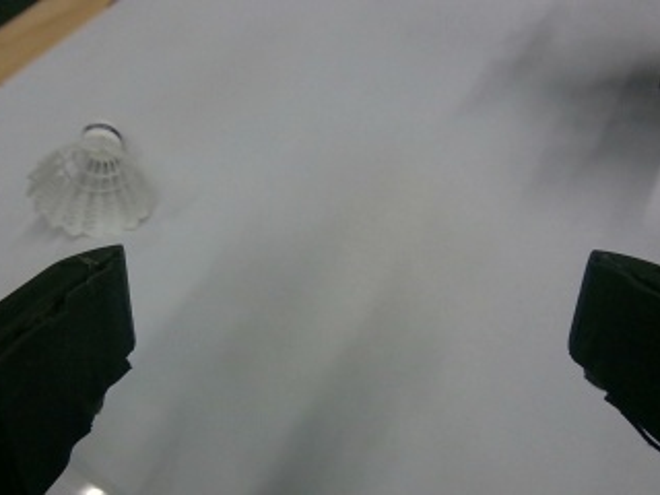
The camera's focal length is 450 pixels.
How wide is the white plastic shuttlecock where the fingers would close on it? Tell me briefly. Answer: Somewhere near 6.4 centimeters.
